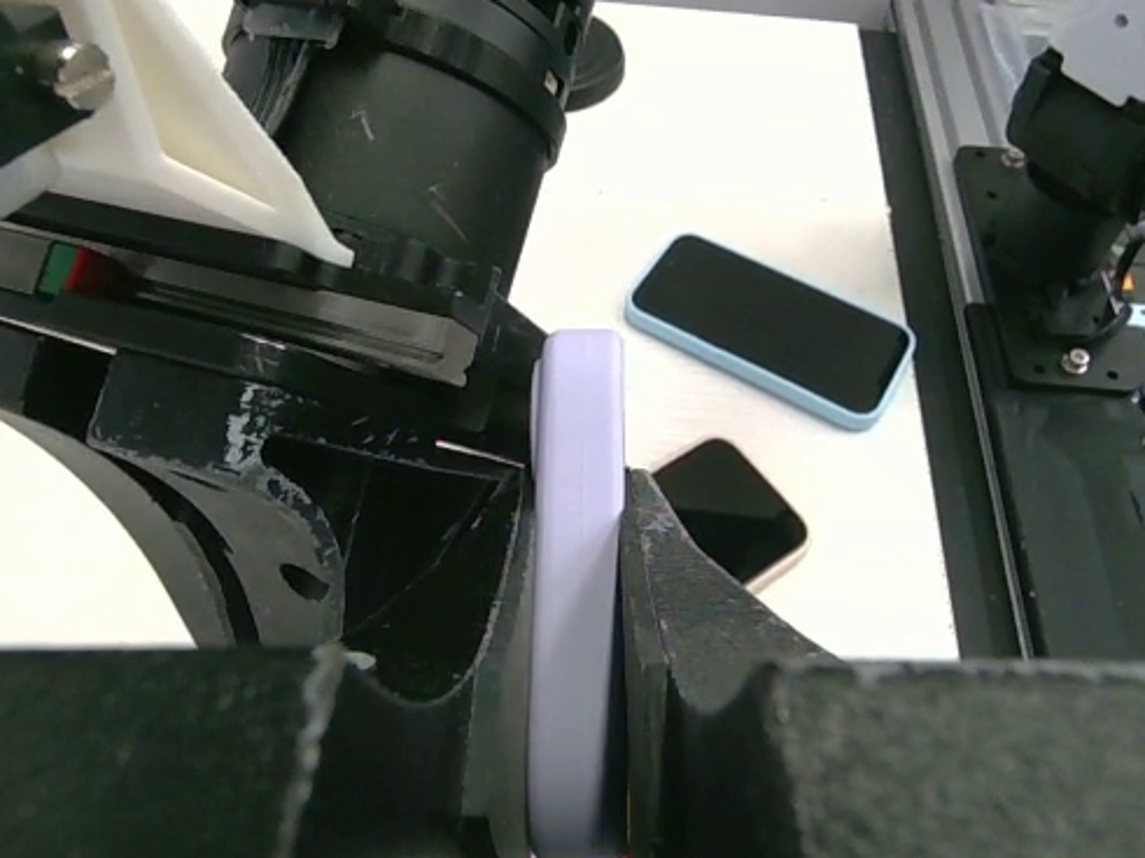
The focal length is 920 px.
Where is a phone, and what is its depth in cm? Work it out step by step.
Location: (805, 346)
Edge pixels: (649, 271), (896, 387)
Span in the image = sqrt((896 - 649)^2 + (387 - 271)^2) = 273 px
True span ≈ 14.9 cm
Depth = focal length * true span / span in the image = 920 * 14.9 / 273 = 50.2 cm
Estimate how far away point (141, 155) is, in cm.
9.1
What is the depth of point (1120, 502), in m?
0.449
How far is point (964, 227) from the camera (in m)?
0.564
